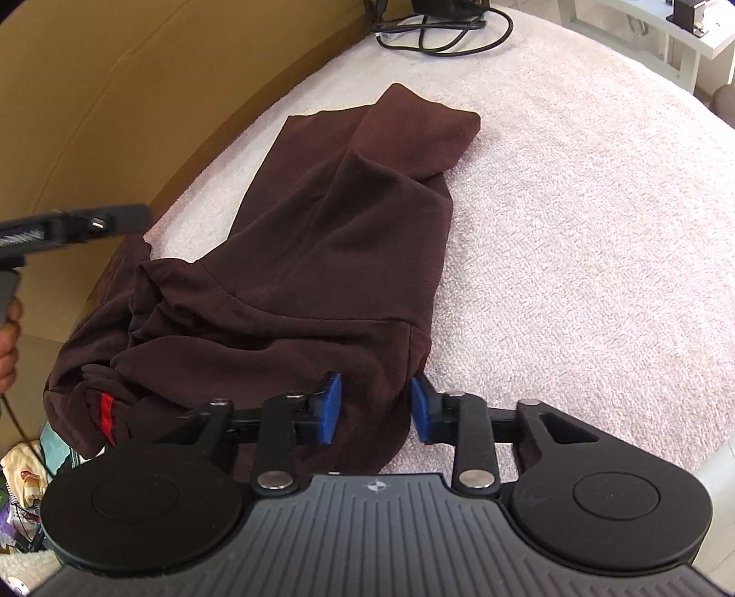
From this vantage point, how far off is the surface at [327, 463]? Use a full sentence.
From the lens, the surface at [327, 463] is about 141 mm away.
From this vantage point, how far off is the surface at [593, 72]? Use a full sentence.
From the lens, the surface at [593, 72] is about 165 mm away.
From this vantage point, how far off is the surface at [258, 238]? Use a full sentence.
From the lens, the surface at [258, 238] is about 207 mm away.
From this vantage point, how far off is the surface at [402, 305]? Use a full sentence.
From the lens, the surface at [402, 305] is about 150 mm away.
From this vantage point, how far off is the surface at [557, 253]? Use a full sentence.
From the lens, the surface at [557, 253] is about 150 mm away.
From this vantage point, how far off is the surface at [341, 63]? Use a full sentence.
From the lens, the surface at [341, 63] is about 297 mm away.
